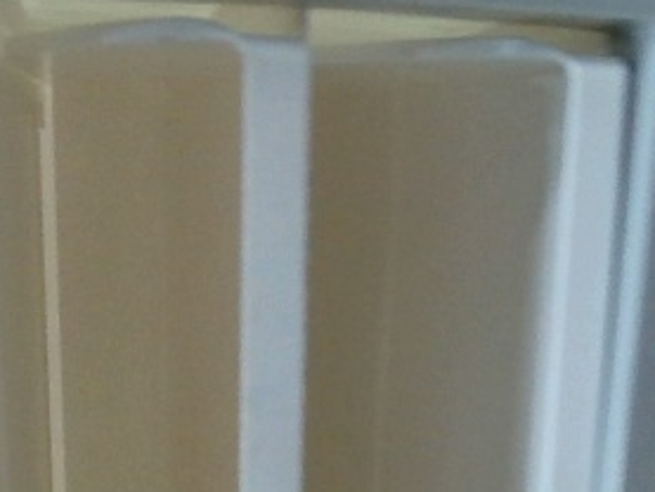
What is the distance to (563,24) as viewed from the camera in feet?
0.59

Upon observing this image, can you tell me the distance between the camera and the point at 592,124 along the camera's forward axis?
18.5 centimetres

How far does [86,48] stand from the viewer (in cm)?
18.4

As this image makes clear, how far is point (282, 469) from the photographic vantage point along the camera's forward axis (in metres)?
0.17

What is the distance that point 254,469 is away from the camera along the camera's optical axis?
17.4 cm

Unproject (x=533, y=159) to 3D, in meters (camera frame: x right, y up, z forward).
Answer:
(0.047, 0.019, 0.210)

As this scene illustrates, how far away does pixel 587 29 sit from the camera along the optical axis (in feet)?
0.59

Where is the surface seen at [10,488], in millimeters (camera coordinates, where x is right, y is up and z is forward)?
(-84, -65, 241)

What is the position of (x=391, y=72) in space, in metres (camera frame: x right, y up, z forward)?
(0.022, 0.059, 0.318)

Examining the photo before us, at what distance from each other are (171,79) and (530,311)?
0.10 meters

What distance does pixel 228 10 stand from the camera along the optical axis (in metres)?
0.17

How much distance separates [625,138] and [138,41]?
97mm

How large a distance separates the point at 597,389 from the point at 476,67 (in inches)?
3.60

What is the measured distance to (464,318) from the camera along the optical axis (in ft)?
0.85

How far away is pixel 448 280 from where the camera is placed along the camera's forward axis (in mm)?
270
